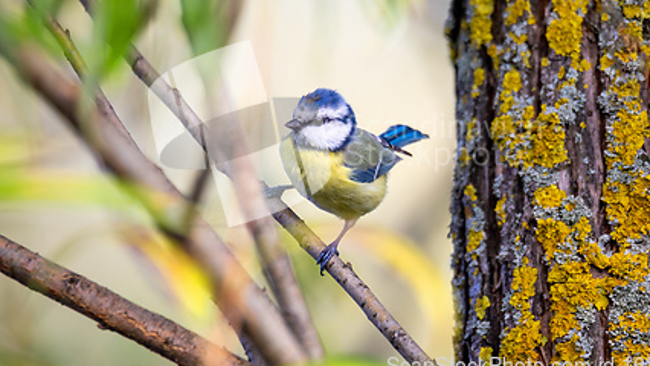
farther of the thin twig seen at [360, 295] and the eurasian blue tit = The eurasian blue tit
distance camera to the green leaf seen at [116, 16] = 0.42 meters
Euclidean the green leaf seen at [116, 16]–the thin twig seen at [360, 295] = 0.18 meters
